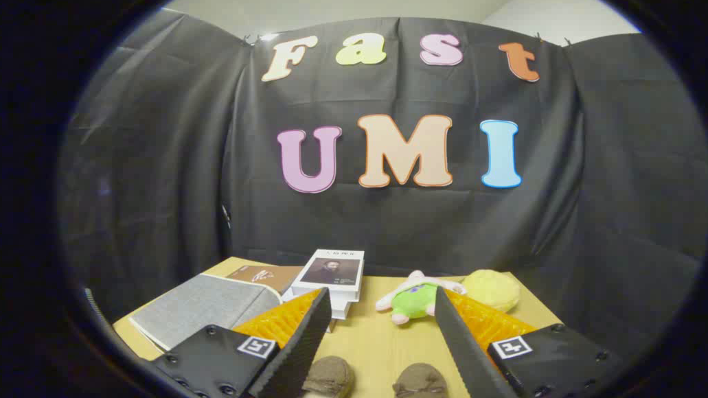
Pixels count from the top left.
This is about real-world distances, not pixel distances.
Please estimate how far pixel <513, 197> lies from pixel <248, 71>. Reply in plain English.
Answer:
It comes to 152.4 centimeters.
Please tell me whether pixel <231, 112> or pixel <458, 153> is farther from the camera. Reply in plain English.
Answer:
Pixel <231, 112> sits farther back.
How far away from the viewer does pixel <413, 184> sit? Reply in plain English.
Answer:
Depth: 85.2 centimeters.
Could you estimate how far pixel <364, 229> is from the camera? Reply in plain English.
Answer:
About 92.2 centimeters.
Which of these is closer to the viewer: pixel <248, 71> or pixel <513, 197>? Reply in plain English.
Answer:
Pixel <513, 197>.
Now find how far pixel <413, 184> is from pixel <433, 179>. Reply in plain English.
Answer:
About 8.4 centimeters apart.
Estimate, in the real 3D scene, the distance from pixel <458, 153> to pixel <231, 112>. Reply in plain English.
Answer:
About 117.2 centimeters, straight-line.
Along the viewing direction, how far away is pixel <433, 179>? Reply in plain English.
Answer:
Somewhere near 83.1 centimeters.
